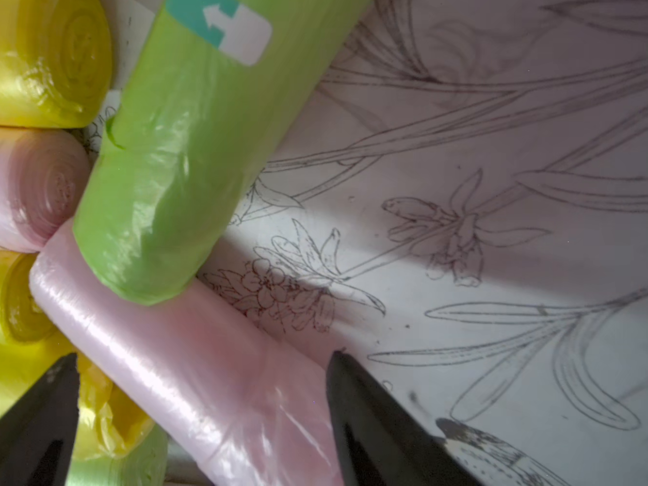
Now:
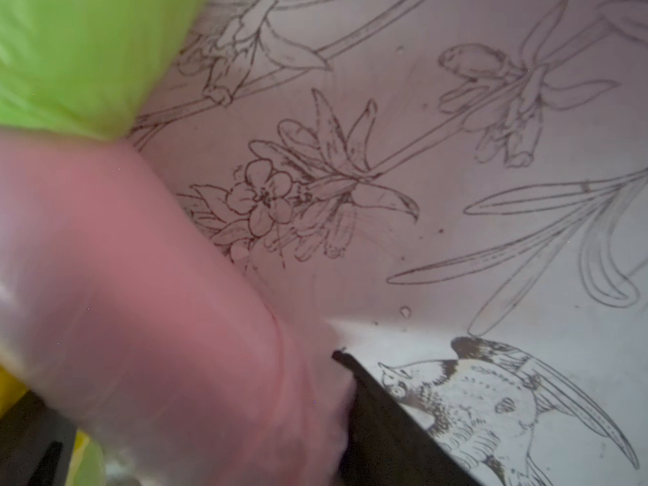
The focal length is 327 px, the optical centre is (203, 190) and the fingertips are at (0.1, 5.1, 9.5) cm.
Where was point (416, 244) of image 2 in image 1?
[387, 333]
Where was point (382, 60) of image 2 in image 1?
[339, 204]
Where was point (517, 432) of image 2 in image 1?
out of view
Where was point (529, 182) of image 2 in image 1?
[482, 299]
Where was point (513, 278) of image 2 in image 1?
[486, 377]
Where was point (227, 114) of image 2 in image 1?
[238, 230]
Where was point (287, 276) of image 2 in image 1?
[288, 338]
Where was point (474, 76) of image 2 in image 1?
[413, 218]
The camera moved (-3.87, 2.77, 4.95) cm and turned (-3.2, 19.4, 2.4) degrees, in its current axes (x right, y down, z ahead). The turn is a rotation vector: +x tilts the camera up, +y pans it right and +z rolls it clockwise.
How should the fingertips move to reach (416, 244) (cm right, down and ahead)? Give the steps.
In image 1: (387, 333)
Lens distortion: small
With the camera's turn undone = (387, 333) rotated by (3.2, -19.4, -2.4) degrees = (263, 292)
Shift in x = 263 - 416 = -153 px
Pixels from centre = 263 - 203 = 60 px
Depth = (focal length × move right - pixels from centre × move ahead) / shift = (327 × (-3.87) - 60 × 4.95) / (-153) = (-1265.49 - 297) / (-153) = -1562.49 / (-153) = 10.2 cm
Right of the camera = (x - centre x) × depth / focal length = (416 - 203) × 10.2 / 327 = 6.6 cm
Down from the camera = (y - centre y) × depth / focal length = (244 - 190) × 10.2 / 327 = 1.7 cm
From the fingertips = (right, down, depth) - fingertips = (6.6, 1.7, 10.2) - (0.1, 5.1, 9.5) = (6.5, -3.4, 0.7) cm
Between the fingers? no
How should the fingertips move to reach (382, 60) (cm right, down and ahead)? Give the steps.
In image 1: (339, 204)
Lens distortion: small
With the camera's turn undone = (339, 204) rotated by (3.2, -19.4, -2.4) degrees = (221, 182)
Shift in x = 221 - 382 = -161 px
Pixels from centre = 221 - 203 = 18 px
Depth = (focal length × move right - pixels from centre × move ahead) / shift = (327 × (-3.87) - 18 × 4.95) / (-161) = (-1265.49 - 89.1) / (-161) = -1354.59 / (-161) = 8.4 cm
Right of the camera ≈ 4.6 cm
Down from the camera ≈ -3.1 cm
From the fingertips = (right, down, depth) - fingertips = (4.6, -3.1, 8.4) - (0.1, 5.1, 9.5) = (4.5, -8.2, -1.1) cm
Between the fingers? no
